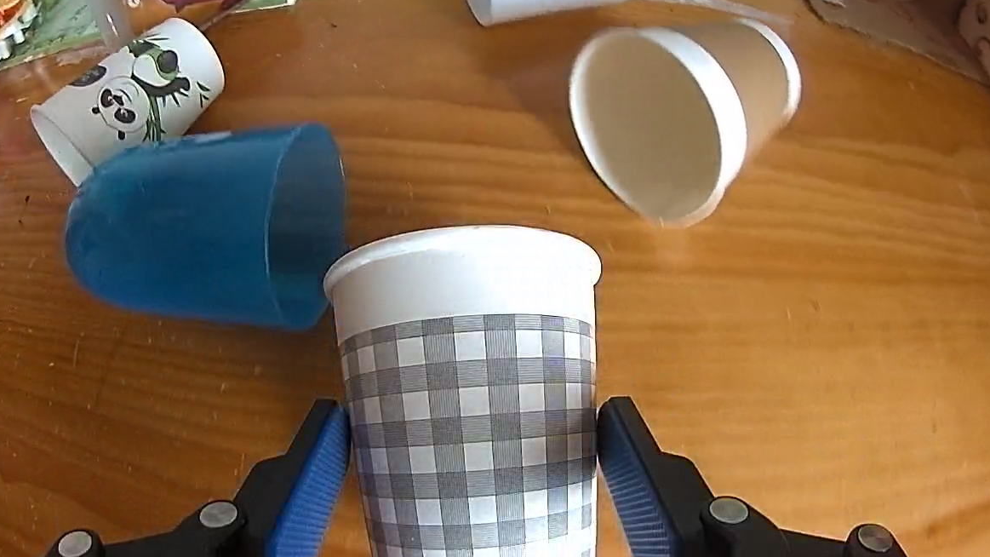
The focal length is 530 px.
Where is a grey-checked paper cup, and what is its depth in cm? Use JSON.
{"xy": [472, 430], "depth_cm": 9.7}
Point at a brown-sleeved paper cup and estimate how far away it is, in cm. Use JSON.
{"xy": [681, 119], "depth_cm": 15.9}
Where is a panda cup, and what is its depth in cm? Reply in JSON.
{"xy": [132, 98], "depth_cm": 18.3}
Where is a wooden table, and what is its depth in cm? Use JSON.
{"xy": [851, 353], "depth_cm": 16.9}
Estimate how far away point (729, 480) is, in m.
0.153
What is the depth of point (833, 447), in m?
0.154
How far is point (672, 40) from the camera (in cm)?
14.8
